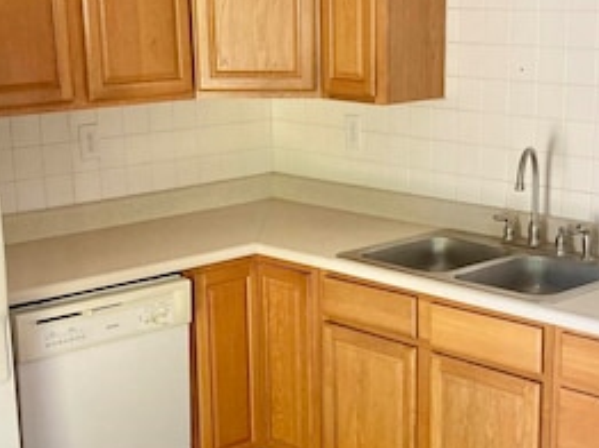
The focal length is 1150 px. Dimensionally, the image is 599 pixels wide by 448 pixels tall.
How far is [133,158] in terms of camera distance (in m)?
4.16

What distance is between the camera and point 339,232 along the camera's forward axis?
12.9 feet

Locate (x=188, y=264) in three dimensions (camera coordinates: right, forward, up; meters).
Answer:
(-0.35, 3.67, -0.13)

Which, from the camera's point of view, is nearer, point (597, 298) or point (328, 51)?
point (597, 298)

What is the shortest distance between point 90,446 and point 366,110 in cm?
155

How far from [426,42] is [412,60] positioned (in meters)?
0.09

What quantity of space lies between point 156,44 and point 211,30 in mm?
196

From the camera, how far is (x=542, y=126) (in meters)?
3.60

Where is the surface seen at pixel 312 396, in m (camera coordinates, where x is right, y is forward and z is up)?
(0.04, 3.78, -0.57)

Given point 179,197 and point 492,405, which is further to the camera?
point 179,197

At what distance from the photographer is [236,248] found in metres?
3.79

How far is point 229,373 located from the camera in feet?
12.6

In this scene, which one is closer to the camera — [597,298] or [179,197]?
[597,298]

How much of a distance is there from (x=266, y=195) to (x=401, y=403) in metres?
1.37

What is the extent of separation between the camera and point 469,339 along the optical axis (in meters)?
3.20

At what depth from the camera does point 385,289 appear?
3.42m

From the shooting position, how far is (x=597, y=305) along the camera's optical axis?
299 centimetres

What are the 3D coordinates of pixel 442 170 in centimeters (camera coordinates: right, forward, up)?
(49, 395, 18)

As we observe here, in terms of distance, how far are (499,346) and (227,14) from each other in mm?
1483

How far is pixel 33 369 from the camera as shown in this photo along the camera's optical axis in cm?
333

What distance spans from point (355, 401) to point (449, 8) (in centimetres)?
132
